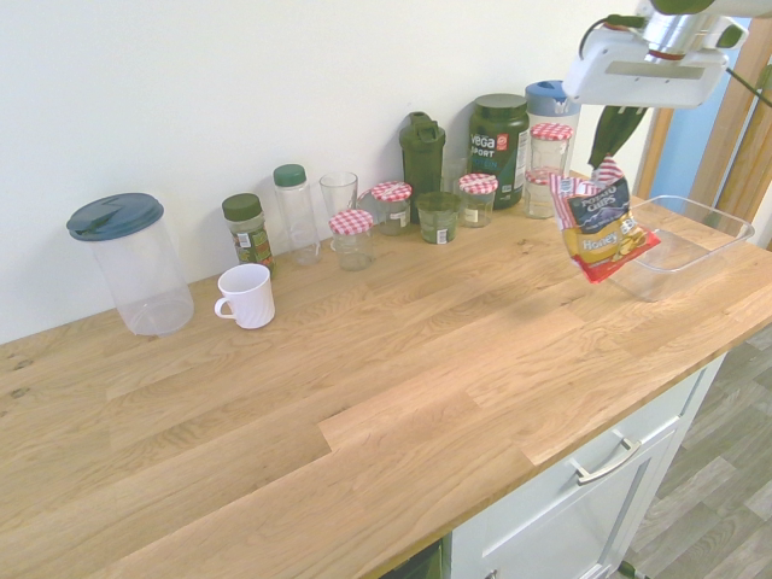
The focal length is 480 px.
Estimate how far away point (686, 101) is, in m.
0.609
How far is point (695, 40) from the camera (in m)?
0.525
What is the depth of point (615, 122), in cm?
61.9
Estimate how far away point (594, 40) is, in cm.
53.7
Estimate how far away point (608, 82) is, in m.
0.567
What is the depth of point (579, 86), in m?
0.563
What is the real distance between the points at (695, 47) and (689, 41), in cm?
1.8
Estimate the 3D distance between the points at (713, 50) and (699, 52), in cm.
2.0
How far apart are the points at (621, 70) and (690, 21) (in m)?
0.077
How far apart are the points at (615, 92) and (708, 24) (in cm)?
10.5
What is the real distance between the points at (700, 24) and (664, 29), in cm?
3.6
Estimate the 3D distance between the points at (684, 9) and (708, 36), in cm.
16.3
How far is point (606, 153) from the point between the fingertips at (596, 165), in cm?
2.9
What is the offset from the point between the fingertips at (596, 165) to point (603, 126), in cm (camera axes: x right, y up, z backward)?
-1.2, 4.0, 4.9
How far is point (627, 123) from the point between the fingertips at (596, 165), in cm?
7.1
